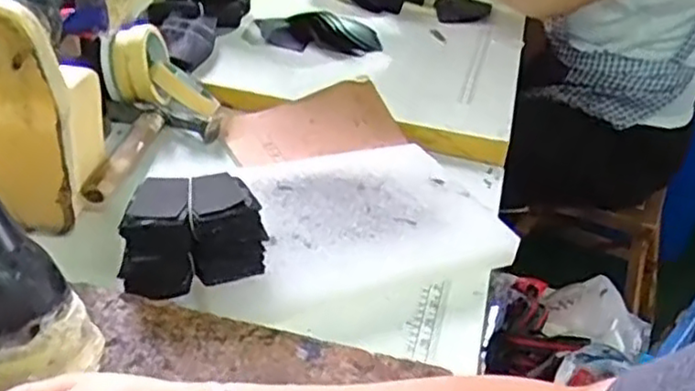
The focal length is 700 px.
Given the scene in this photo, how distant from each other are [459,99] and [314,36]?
232mm

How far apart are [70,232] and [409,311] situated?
306 mm

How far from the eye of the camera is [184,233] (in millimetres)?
537

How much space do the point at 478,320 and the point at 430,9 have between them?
72.3 centimetres

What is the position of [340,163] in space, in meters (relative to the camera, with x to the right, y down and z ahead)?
(-0.007, -0.034, 0.735)

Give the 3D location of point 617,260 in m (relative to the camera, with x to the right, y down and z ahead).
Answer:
(0.632, 0.153, 1.644)

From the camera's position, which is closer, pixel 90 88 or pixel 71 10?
pixel 90 88

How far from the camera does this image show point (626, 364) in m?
0.828

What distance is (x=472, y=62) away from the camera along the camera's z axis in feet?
3.303

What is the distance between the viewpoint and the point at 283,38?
99.7cm

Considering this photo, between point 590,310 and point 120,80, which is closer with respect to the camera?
point 120,80

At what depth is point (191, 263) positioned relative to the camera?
0.549 m

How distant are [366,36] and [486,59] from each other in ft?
0.589

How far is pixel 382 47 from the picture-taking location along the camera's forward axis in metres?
1.037

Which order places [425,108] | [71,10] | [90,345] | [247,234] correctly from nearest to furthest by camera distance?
[90,345] < [247,234] < [71,10] < [425,108]

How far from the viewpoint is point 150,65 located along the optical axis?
0.794 metres

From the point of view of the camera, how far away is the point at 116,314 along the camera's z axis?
1.697 feet

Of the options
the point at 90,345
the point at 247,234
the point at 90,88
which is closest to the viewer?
the point at 90,345

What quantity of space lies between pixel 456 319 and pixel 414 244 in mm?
78

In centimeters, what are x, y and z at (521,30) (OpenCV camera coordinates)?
(28.0, -26.5, 112.9)

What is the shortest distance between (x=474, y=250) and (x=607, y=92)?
0.656m

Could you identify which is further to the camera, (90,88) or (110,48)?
(110,48)

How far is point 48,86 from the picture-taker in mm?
558
